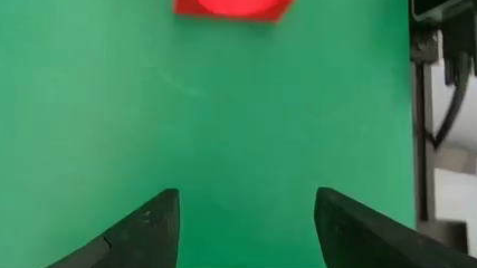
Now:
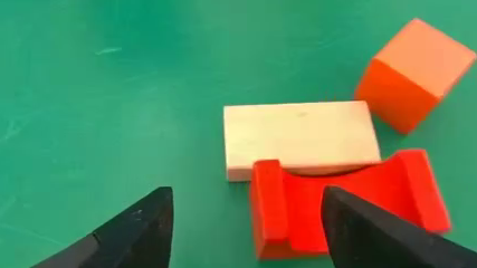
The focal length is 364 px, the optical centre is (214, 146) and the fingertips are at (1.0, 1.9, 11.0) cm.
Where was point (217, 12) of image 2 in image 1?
out of view
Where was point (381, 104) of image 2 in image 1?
out of view
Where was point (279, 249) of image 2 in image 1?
[190, 2]
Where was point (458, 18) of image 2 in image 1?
out of view
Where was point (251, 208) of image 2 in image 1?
out of view
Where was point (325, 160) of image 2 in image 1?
out of view
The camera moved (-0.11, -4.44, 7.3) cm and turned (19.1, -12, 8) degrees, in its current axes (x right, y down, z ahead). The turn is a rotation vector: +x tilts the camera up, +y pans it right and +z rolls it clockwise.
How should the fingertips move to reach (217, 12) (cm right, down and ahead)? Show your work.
Match in image 1: out of view, so can't triangulate
Estimated depth ≈ 19.6 cm
Right of the camera = (x - centre x) · depth / focal length = (217 - 214) · 19.6 / 364 = 0.2 cm
Down from the camera = (y - centre y) · depth / focal length = (12 - 146) · 19.6 / 364 = -7.2 cm
From the fingertips = (right, down, depth) - fingertips = (0.2, -7.2, 19.6) - (1.0, 1.9, 11.0) = (-0.8, -9.1, 8.6) cm
If I closed now, would that point be between the fingertips? no
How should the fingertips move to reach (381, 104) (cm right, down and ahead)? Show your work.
Match in image 1: out of view, so can't triangulate
Estimated depth ≈ 15.6 cm
Right of the camera = (x - centre x) · depth / focal length = (381 - 214) · 15.6 / 364 = 7.2 cm
Down from the camera = (y - centre y) · depth / focal length = (104 - 146) · 15.6 / 364 = -1.8 cm
From the fingertips = (right, down, depth) - fingertips = (7.2, -1.8, 15.6) - (1.0, 1.9, 11.0) = (6.2, -3.7, 4.6) cm
If I closed now, would that point be between the fingertips? no
